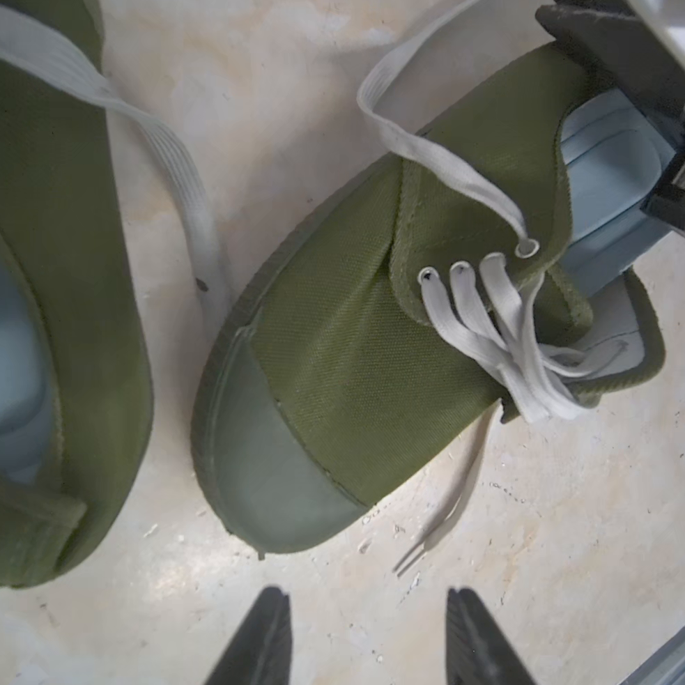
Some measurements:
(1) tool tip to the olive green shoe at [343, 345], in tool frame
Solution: It's 0.4 cm to the left, 1.2 cm up and 8.3 cm forward.
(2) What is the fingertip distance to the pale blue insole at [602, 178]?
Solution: 15.6 cm away.
